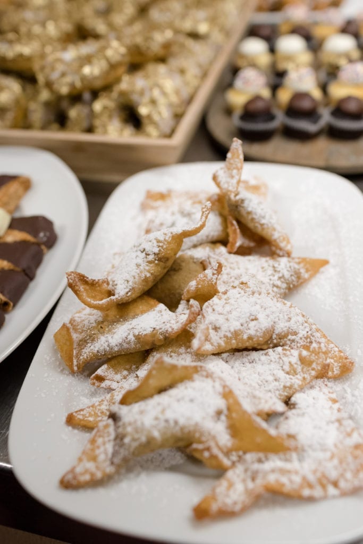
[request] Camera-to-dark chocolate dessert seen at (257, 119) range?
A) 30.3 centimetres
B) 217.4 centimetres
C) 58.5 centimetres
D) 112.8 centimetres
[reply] C
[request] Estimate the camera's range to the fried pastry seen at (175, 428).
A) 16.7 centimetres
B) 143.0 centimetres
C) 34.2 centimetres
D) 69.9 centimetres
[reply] C
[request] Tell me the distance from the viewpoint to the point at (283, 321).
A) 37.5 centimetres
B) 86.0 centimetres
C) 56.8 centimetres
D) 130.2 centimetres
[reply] A
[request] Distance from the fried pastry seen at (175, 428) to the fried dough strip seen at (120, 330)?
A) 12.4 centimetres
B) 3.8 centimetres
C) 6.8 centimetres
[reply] C
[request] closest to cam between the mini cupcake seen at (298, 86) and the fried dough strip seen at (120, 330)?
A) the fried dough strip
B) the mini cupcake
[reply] A
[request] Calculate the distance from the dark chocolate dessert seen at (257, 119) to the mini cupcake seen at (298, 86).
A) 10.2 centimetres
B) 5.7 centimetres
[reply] B
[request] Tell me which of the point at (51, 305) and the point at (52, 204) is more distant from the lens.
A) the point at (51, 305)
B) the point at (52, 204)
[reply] B
